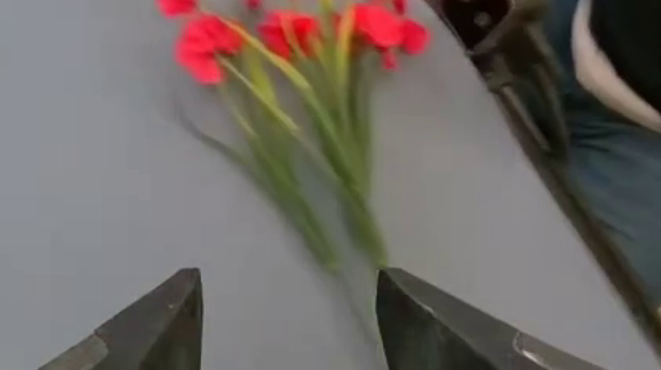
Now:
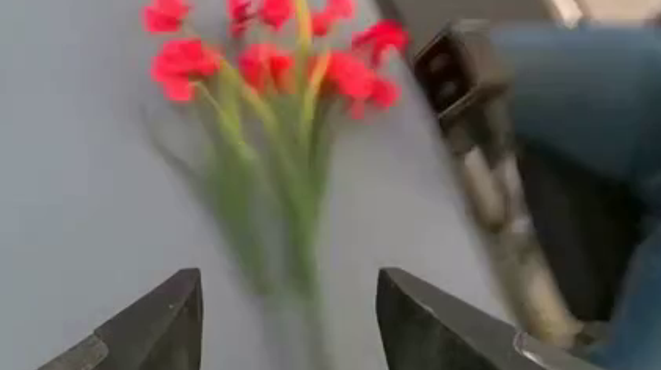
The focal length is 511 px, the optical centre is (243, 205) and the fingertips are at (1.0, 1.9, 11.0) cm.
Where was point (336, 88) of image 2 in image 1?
[366, 39]
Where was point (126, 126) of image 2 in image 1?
[159, 116]
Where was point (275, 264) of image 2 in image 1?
[335, 232]
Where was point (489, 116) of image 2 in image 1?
[530, 40]
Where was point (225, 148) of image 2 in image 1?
[262, 122]
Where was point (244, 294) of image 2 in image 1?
[308, 266]
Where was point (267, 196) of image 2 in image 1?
[315, 164]
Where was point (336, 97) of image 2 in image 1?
[367, 50]
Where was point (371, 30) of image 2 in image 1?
out of view
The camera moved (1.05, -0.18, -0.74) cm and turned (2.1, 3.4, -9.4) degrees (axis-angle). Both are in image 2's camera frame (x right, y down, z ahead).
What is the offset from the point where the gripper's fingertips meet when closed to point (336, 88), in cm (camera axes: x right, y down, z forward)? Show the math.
Match in image 1: (366, 39)
Lens distortion: small
Corrected for the turn = (366, 39) rotated by (-2.1, -3.4, 9.4) degrees = (357, 81)
Disparity in x = 357 − 336 = 21 px
Pixels from centre = 357 − 243 = 114 px
Depth = (focal length × move right − pixels from centre × move ahead) / disparity = (511 × 1.05 − 114 × (-0.74)) / 21 = (536.55 − (-84.36)) / 21 = 620.91 / 21 = 29.6 cm
Right of the camera = (x − centre x) × depth / focal length = (336 − 243) × 29.6 / 511 = 5.4 cm
Down from the camera = (y − centre y) × depth / focal length = (88 − 205) × 29.6 / 511 = -6.8 cm
From the fingertips = (right, down, depth) − fingertips = (5.4, -6.8, 29.6) − (1.0, 1.9, 11.0) = (4.4, -8.7, 18.6) cm
Is that point where the fingertips would close? no
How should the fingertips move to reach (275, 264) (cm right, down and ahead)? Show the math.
Match in image 1: (335, 232)
Lens distortion: small
Corrected for the turn = (335, 232) rotated by (-2.1, -3.4, 9.4) degrees = (297, 263)
Disparity in x = 297 − 275 = 22 px
Pixels from centre = 297 − 243 = 54 px
Depth = (focal length × move right − pixels from centre × move ahead) / disparity = (511 × 1.05 − 54 × (-0.74)) / 22 = (536.55 − (-39.96)) / 22 = 576.51 / 22 = 26.2 cm
Right of the camera = (x − centre x) × depth / focal length = (275 − 243) × 26.2 / 511 = 1.6 cm
Down from the camera = (y − centre y) × depth / focal length = (264 − 205) × 26.2 / 511 = 3.0 cm
From the fingertips = (right, down, depth) − fingertips = (1.6, 3.0, 26.2) − (1.0, 1.9, 11.0) = (0.6, 1.1, 15.2) cm
Is that point where the fingertips would close? no
